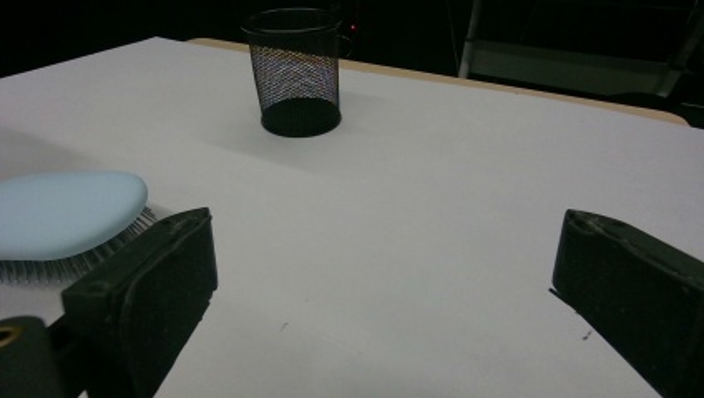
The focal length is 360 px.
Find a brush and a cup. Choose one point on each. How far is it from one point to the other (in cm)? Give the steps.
Brush: pixel (73, 214), depth ~ 19.2 cm
Cup: pixel (291, 33), depth ~ 28.8 cm
Difference in the image plane ~ 17.3 cm
Depth difference = 28.8 - 19.2 = 9.6 cm
Distance = sqrt(difference in the image plane**2 + depth difference**2) = sqrt(17.3**2 + 9.6**2) = 19.8 cm
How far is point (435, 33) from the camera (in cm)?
176.5
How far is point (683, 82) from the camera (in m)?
1.335
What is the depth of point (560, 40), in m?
1.601
